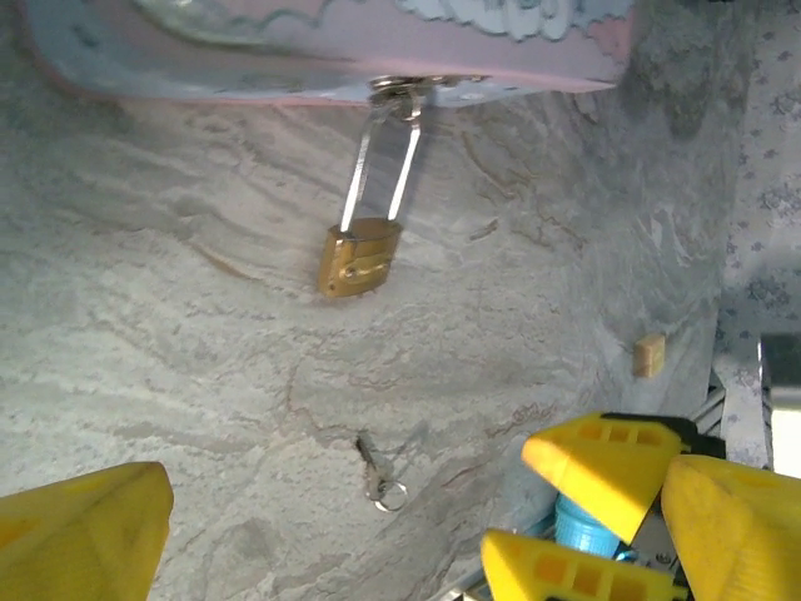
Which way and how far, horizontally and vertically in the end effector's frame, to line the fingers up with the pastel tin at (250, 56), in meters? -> 0.027 meters to the left, 0.073 meters up
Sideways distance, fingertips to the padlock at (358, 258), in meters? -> 0.017 meters to the left
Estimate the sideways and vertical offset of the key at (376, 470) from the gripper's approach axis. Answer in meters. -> 0.013 meters to the left, 0.095 meters down
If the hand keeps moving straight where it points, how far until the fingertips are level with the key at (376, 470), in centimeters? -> 9.7 centimeters
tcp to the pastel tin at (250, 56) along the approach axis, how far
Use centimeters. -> 2.4 centimeters
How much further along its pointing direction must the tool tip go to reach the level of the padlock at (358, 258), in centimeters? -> 9.5 centimeters
